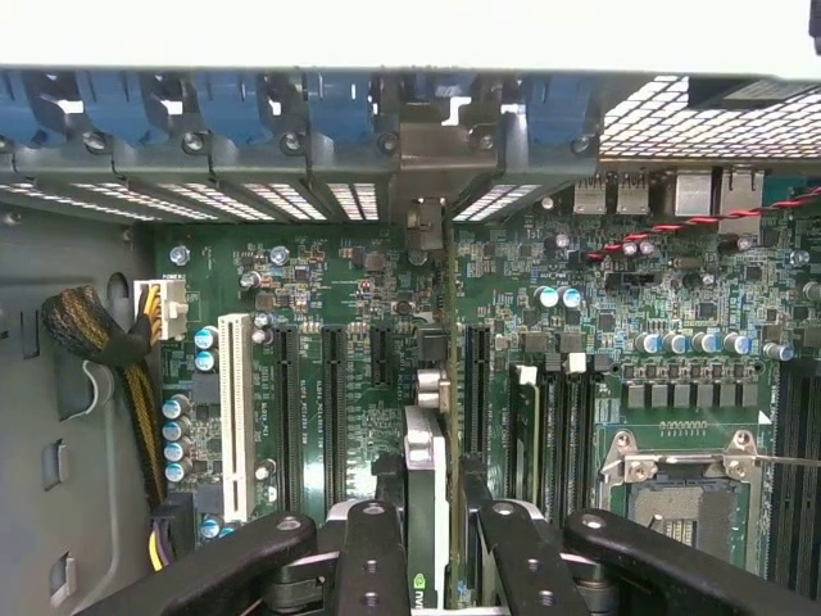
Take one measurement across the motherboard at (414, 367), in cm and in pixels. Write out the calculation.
True size ~ 28.6 cm
Endpoints: (161, 352), (803, 390)
Size in the image = sqrt((803 - 161)**2 + (390 - 352)**2) = 643 px
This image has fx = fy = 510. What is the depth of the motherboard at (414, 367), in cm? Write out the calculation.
Depth = focal length * true size / size in the image = 510 * 28.6 / 643 = 22.7 cm
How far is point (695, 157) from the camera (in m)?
0.178
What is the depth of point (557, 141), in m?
0.102
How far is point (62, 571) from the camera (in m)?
0.164
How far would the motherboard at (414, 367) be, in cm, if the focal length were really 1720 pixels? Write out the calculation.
Depth = focal length * true size / size in the image = 1720 * 28.6 / 643 = 76.5 cm
